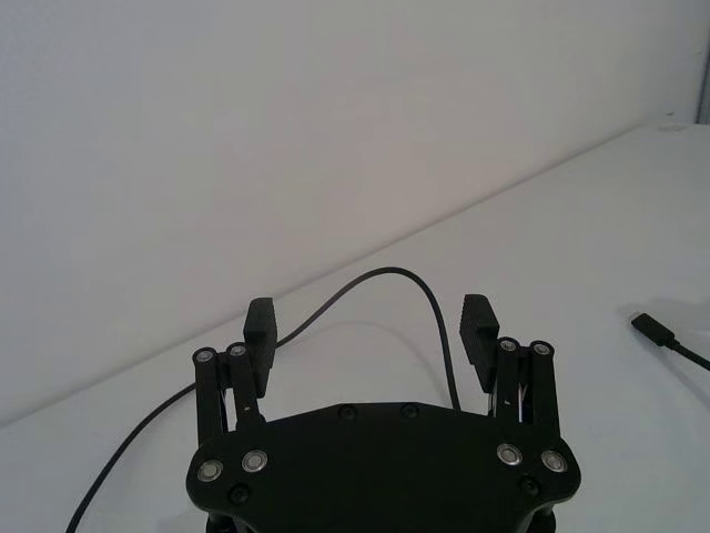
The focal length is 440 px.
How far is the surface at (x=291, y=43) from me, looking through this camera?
Somewhere near 40.8cm.
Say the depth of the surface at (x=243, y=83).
I'd say 40.0cm.
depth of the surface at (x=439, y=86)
It's about 50.7cm away.
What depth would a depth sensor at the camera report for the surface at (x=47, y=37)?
32.1cm or so.
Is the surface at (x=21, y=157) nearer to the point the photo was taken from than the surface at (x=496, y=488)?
no
